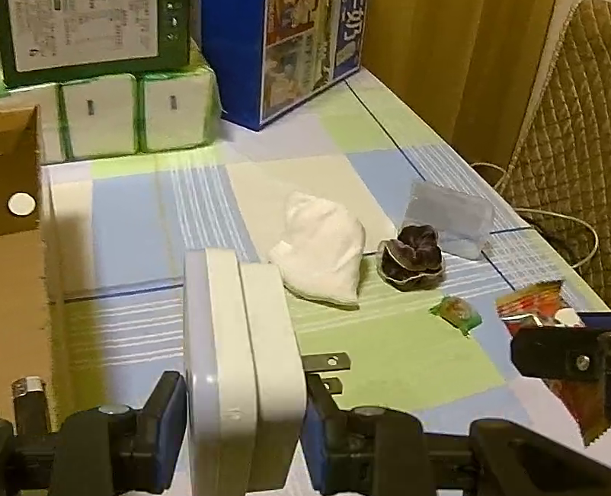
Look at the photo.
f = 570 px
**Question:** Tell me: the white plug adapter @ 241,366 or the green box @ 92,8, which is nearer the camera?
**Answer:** white plug adapter

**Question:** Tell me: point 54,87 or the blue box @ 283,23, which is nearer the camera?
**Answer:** point 54,87

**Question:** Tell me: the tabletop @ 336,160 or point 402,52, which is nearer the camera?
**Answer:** tabletop @ 336,160

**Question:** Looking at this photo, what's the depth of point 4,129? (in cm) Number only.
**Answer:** 42.4

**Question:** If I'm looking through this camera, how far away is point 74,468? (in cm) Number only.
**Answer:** 7.6

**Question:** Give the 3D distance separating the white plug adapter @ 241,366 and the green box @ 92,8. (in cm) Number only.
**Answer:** 50.7

